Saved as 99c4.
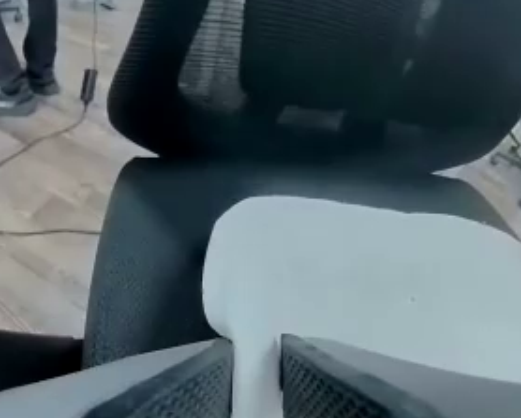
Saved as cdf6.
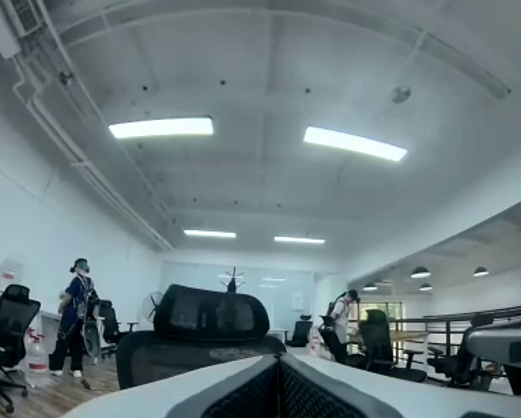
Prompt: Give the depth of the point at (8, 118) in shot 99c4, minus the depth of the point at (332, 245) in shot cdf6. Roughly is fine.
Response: -489cm.

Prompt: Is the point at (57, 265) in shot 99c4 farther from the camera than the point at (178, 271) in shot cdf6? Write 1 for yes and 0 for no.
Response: 0

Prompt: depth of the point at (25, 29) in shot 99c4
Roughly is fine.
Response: 118cm.

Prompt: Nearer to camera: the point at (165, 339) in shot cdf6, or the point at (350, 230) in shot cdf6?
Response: The point at (165, 339) in shot cdf6.

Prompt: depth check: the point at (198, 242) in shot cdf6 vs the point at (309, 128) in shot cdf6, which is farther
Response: The point at (198, 242) in shot cdf6.

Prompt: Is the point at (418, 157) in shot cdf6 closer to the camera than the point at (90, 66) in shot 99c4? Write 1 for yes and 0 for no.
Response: 0

